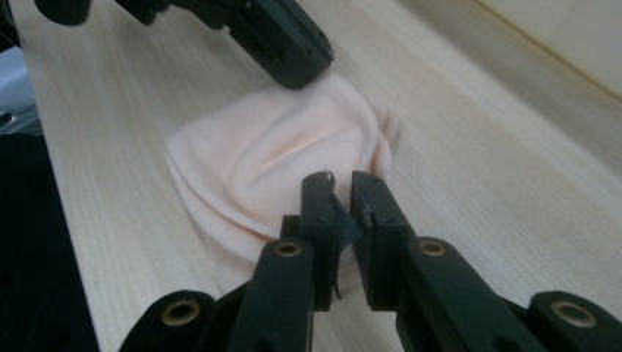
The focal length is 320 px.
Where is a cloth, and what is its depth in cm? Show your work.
Location: (286, 135)
Opposite edges: (193, 218), (361, 96)
Span in the image = √((361 - 193)² + (218 - 96)²) = 208 px
True span ≈ 7.9 cm
Depth = focal length · true span / span in the image = 320 · 7.9 / 208 = 12.2 cm
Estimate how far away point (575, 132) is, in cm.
13.4
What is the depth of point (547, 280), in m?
0.112
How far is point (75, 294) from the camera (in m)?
0.215
